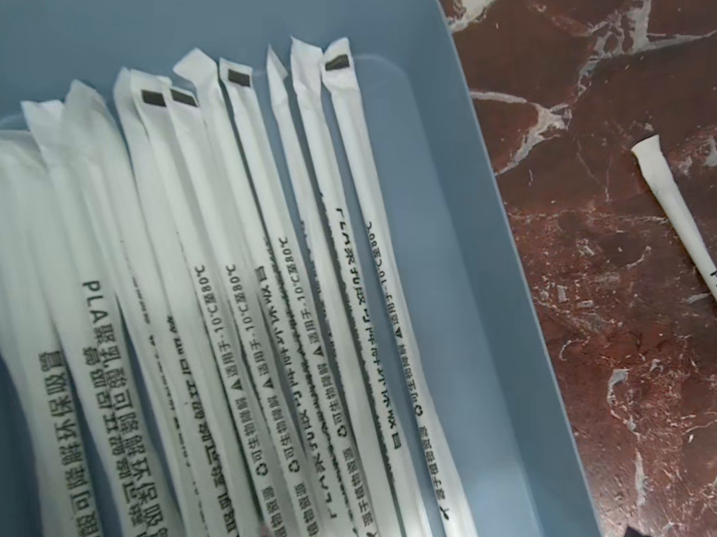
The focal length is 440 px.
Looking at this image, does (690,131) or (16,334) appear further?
(690,131)

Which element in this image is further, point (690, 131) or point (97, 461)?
point (690, 131)

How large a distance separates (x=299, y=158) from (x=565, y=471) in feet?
0.48

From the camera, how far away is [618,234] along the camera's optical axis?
185mm

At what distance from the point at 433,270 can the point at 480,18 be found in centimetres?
11.6

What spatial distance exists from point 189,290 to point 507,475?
137 millimetres

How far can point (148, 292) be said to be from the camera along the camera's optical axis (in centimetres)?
17.6

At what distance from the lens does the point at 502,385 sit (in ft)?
0.55

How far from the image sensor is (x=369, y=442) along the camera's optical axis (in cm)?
16.6

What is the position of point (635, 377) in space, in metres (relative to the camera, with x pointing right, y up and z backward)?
(0.120, -0.044, -0.172)

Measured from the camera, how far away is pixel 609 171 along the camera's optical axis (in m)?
0.19

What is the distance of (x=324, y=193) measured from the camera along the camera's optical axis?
0.18m

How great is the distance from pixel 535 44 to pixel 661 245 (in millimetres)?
107

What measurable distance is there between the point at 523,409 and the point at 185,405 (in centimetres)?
12.0

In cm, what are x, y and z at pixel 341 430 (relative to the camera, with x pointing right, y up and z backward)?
(-0.5, -5.6, -16.4)

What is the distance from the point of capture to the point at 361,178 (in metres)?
0.18

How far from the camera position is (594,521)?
128mm

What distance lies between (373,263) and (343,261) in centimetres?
1.3

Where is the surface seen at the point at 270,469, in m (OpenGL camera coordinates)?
(-0.030, -0.068, -0.165)

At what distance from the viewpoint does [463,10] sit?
0.688 feet

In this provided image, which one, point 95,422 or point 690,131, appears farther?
point 690,131
